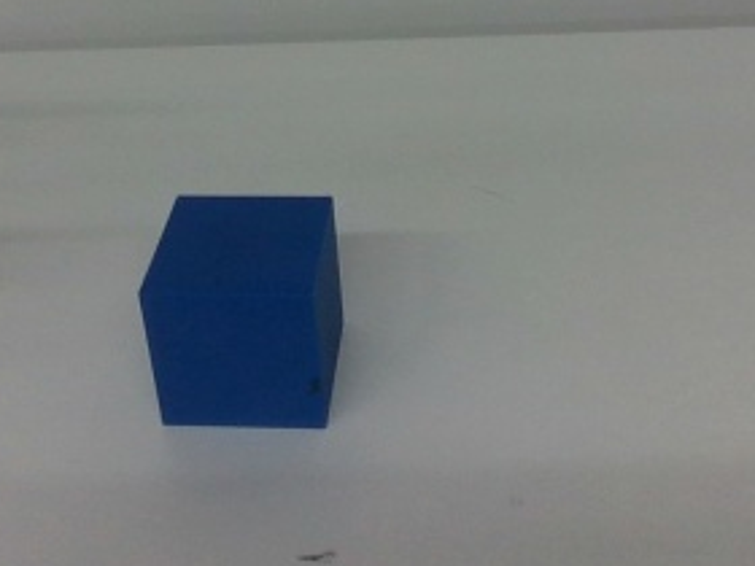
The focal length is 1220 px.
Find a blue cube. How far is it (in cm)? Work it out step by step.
Location: (244, 311)
Edge pixels: (241, 198), (241, 427)
Size in the image = 427 - 198 = 229 px
True size: about 6.7 cm
Distance from the camera = focal length * true size / size in the image = 1220 * 6.7 / 229 = 35.7 cm
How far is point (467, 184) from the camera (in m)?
0.471
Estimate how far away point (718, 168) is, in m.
0.476
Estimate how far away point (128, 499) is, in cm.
33.5
